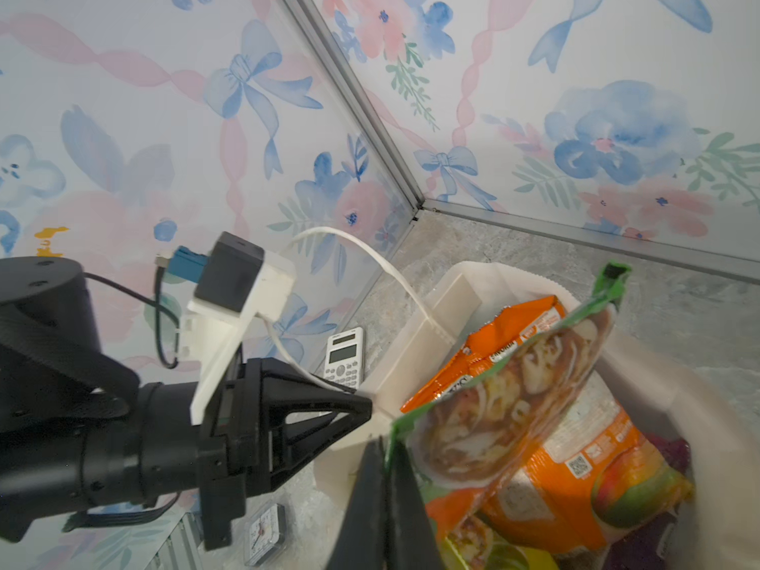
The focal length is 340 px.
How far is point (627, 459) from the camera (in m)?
0.21
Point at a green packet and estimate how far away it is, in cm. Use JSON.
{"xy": [491, 430], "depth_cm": 10.2}
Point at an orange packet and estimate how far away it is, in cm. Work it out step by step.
Position in the image: (529, 319)
Opposite edges: (421, 388), (557, 299)
Span in the image = sqrt((557 - 421)^2 + (388 - 299)^2) = 163 px
Physical span ≈ 11.3 cm
Distance from the camera = focal length * physical span / span in the image = 340 * 11.3 / 163 = 23.6 cm
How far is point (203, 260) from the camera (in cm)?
18.2
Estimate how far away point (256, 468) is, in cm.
19.6
